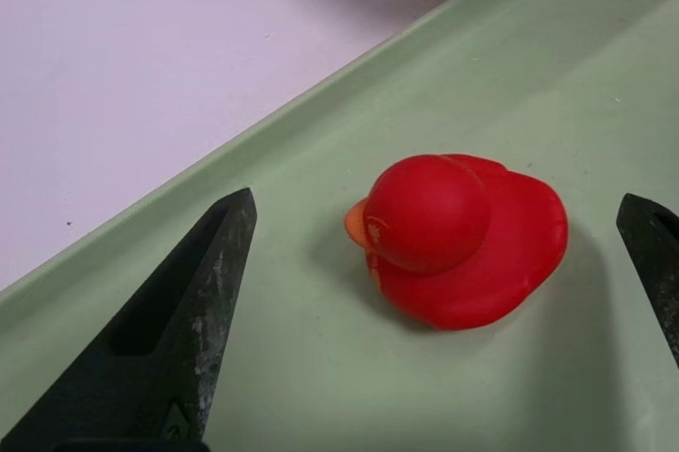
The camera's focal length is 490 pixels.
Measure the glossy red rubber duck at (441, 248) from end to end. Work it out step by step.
Actual size ~ 4.6 cm
Edge pixels: (389, 301), (517, 173)
Apparent size = sqrt((517 - 389)**2 + (301 - 173)**2) = 181 px
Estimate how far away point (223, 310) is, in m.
0.099
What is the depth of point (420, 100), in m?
0.161
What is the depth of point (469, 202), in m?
0.104
